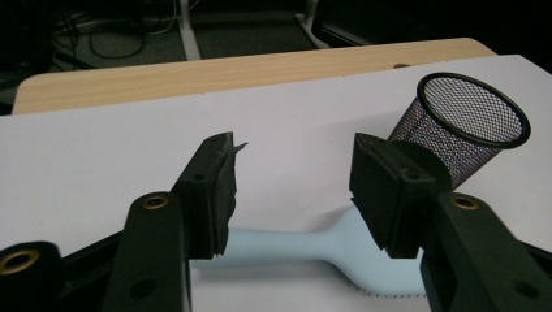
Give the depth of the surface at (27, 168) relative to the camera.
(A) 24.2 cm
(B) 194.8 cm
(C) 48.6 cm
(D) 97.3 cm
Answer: (A)
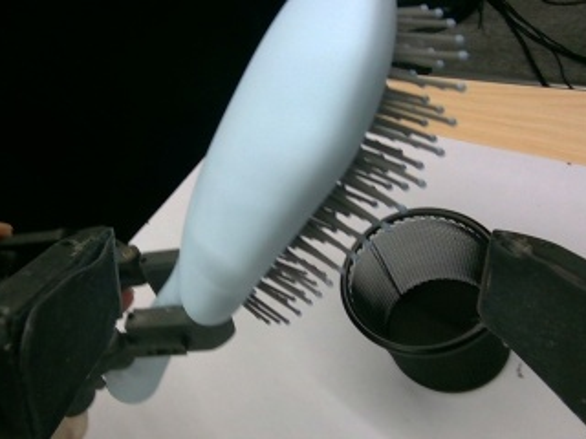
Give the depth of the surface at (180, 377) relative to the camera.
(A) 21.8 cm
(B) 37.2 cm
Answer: (B)
